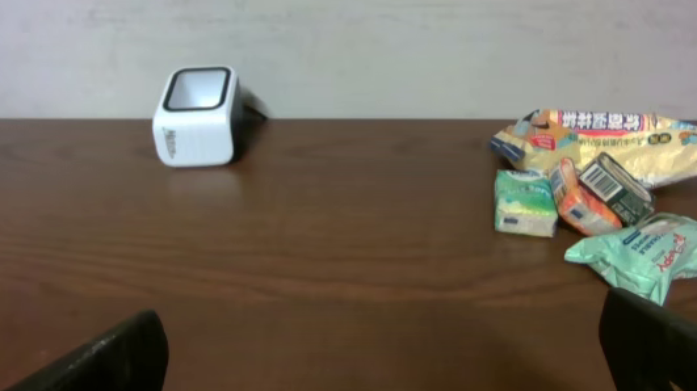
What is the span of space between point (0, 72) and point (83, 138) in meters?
0.175

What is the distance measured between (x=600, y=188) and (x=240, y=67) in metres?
0.465

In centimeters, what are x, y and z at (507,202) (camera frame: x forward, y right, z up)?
(38.0, 14.5, -0.6)

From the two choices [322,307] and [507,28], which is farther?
[507,28]

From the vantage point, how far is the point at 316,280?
1.148ft

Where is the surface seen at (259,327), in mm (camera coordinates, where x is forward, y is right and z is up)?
(313, -64, -95)

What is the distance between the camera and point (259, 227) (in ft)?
1.353

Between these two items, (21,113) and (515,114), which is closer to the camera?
(515,114)

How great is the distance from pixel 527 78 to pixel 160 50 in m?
0.498

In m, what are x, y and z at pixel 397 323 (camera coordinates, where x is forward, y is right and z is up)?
(0.308, 0.035, -0.092)

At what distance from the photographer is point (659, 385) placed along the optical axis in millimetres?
75

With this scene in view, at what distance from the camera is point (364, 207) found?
431mm

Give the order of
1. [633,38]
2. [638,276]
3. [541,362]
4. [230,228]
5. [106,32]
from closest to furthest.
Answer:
[541,362]
[638,276]
[230,228]
[633,38]
[106,32]

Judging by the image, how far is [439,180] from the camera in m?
0.469

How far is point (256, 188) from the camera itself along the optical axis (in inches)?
18.61

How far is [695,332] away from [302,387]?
243mm

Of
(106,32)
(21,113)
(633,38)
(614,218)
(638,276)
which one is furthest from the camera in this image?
(21,113)

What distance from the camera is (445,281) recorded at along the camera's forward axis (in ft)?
1.116

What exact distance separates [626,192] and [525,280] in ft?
0.403

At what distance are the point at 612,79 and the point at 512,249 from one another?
0.336m

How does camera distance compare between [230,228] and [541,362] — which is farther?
[230,228]

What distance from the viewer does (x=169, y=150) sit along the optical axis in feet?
1.630

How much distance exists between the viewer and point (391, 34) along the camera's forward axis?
1.774ft
